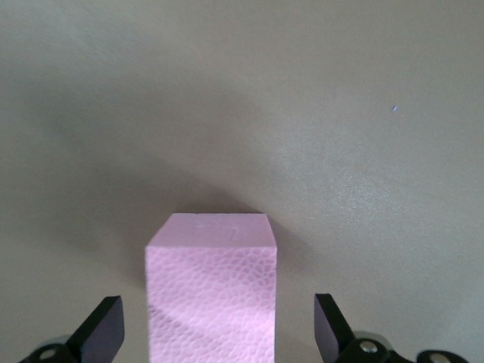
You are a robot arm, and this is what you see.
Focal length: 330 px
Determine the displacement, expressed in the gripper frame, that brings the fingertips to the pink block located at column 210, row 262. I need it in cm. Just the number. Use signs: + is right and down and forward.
[-0.3, -2.5, -1.5]
